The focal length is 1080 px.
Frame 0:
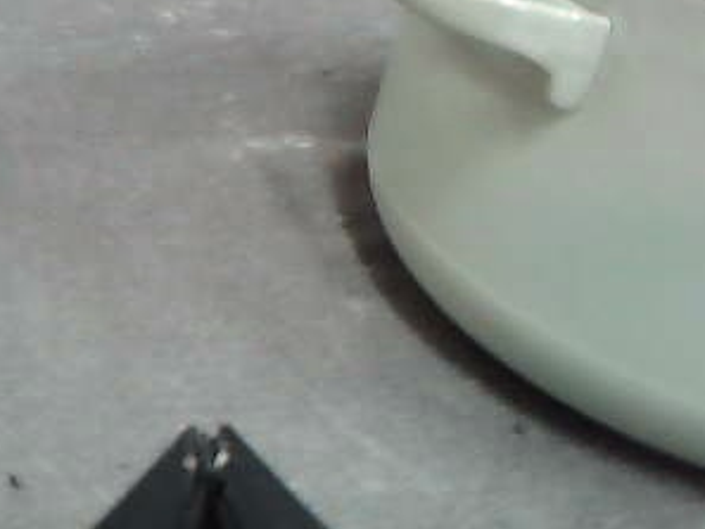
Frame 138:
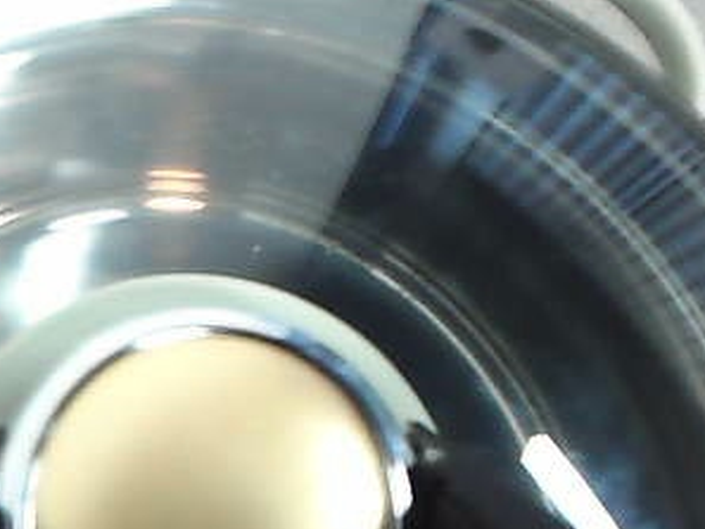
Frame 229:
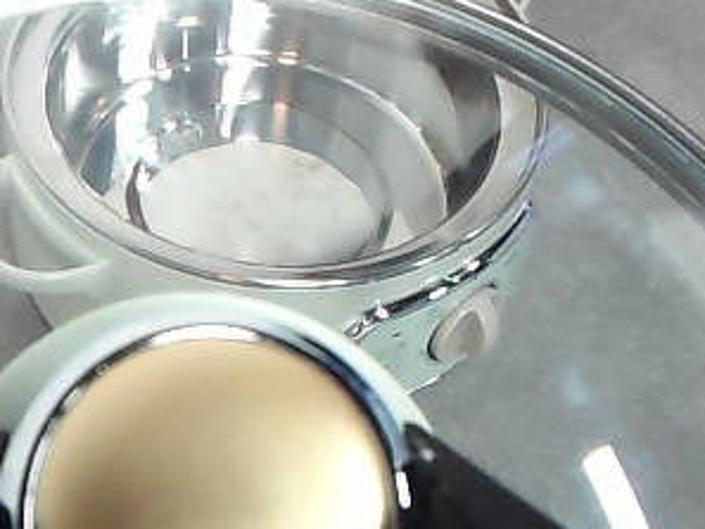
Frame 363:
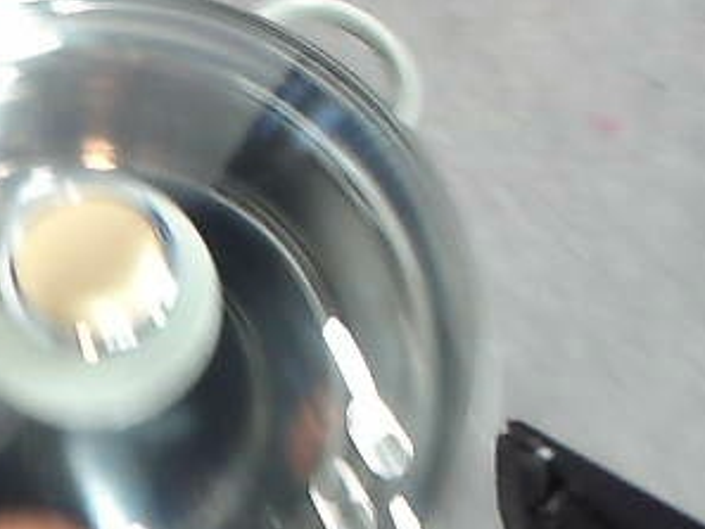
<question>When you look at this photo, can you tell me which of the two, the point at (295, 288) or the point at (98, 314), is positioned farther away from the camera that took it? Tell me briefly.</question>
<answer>The point at (295, 288).</answer>
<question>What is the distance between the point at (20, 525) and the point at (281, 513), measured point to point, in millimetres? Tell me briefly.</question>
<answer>approx 94 millimetres</answer>
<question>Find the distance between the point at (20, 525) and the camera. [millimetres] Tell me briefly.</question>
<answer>Close to 352 millimetres.</answer>
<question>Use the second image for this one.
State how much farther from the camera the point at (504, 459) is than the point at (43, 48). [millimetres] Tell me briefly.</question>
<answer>That's about 50 millimetres.</answer>
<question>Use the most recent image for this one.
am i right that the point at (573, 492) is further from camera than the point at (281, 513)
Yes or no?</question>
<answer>no</answer>
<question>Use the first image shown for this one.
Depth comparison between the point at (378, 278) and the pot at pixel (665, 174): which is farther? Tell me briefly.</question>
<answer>The farther one is the point at (378, 278).</answer>
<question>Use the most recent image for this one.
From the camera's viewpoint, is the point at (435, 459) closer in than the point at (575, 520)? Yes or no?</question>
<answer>no</answer>
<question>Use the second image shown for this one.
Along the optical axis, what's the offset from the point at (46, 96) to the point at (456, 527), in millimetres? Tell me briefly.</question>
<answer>My estimate is -101 millimetres.</answer>
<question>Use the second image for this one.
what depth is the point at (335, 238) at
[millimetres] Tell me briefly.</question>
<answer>The depth is 254 millimetres.</answer>
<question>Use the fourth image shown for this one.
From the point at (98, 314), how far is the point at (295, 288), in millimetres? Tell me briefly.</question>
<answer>~163 millimetres</answer>
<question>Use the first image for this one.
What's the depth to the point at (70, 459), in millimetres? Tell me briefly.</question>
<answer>I'd estimate 274 millimetres.</answer>
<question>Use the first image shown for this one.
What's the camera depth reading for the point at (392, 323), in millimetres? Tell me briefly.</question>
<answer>353 millimetres.</answer>
